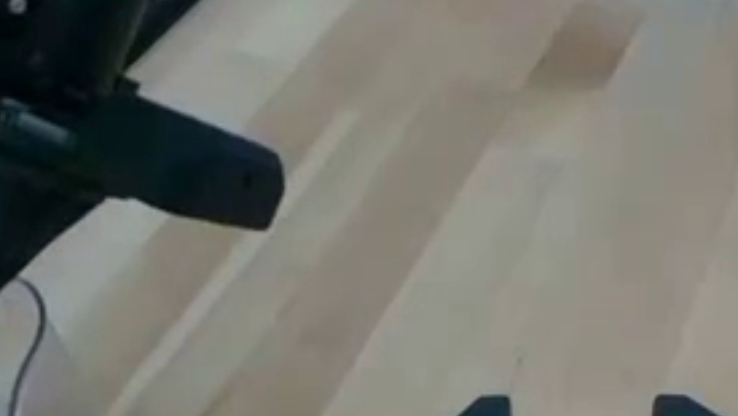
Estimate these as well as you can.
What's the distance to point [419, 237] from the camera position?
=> About 470 mm.
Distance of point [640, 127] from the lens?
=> About 505 mm.
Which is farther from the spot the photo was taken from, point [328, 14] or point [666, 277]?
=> Point [328, 14].
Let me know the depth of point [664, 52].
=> About 548 mm.
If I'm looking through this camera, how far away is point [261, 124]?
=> About 546 mm.
